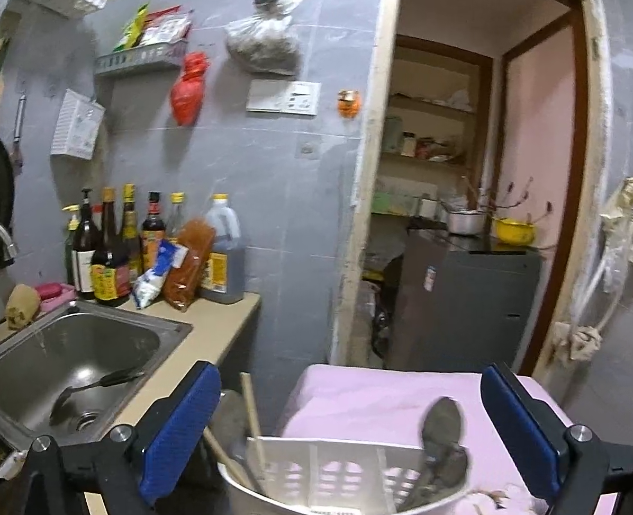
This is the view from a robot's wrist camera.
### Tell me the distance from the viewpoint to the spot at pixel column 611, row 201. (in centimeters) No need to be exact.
65 cm.

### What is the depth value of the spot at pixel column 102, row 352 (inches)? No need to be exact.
24 in.

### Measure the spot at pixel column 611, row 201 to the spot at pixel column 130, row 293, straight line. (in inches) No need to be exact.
53 in.

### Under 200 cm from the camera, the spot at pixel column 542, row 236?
Yep.

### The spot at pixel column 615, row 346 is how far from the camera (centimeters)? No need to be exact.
64 cm.

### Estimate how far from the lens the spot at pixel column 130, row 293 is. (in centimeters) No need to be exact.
71 cm.

